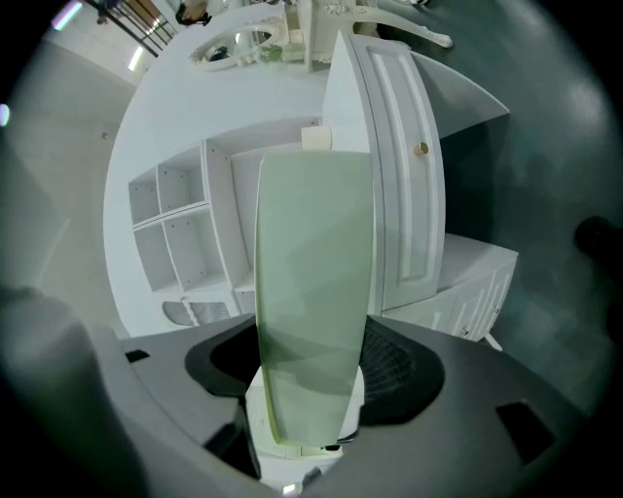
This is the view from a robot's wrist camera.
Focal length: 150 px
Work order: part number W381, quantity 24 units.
Input: Which is the more distant of the green box at x=312, y=263 and point x=414, y=167?
Output: point x=414, y=167
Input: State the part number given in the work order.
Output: The part number is W381.
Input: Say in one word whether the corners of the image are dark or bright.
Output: Dark
Input: Depth reading at point x=222, y=147?
Output: 23.1 in
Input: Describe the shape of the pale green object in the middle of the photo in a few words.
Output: A long, flat rectangle
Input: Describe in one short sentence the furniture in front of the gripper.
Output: It is a white desk or dresser with a drawer and open compartments.
Input: quick check: point x=340, y=278 or point x=376, y=220 closer to cam?
Output: point x=340, y=278
Input: As seen in the photo, which lies farther from the camera: point x=214, y=310 or point x=303, y=343?
Output: point x=214, y=310
